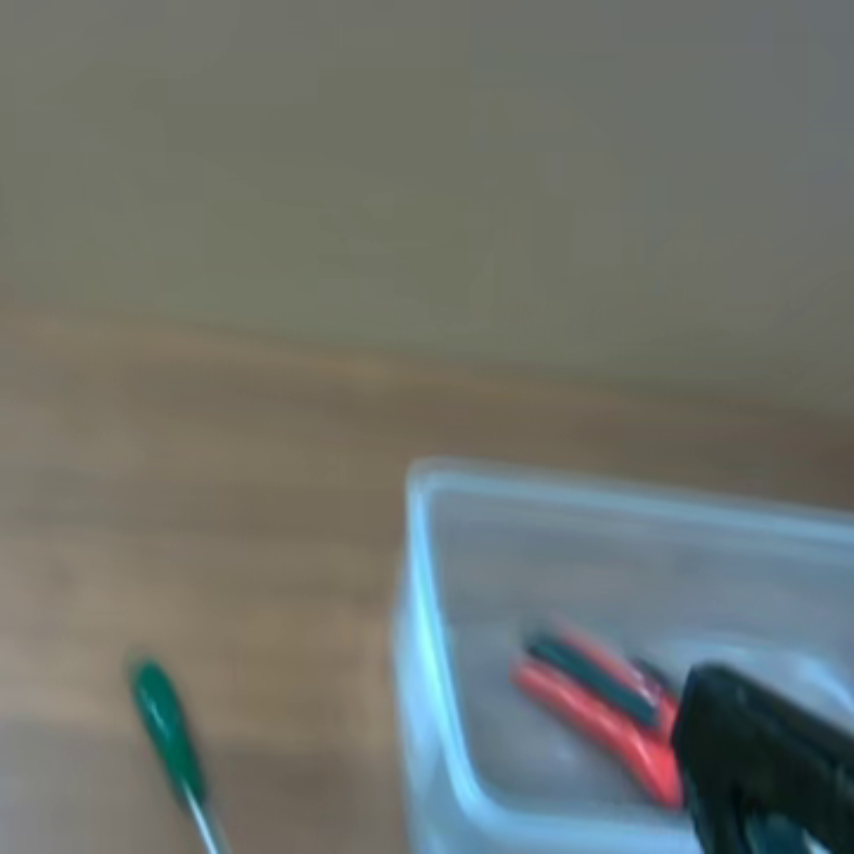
Operator: For alignment with the pliers, is a left correction of the hand required? Write 1 for yes and 0 for no.
Robot: 0
Operator: The green screwdriver — left of the gripper or not? Write 1 for yes and 0 for no.
Robot: 1
Operator: What's the remaining forward stroke to the green screwdriver (centimeters)? Roughly is fine.
Robot: Approx. 20 centimeters.
Operator: Is the pliers still farther away than 55 centimeters along the line the tool tip is pointing? Write 1 for yes and 0 for no.
Robot: 0
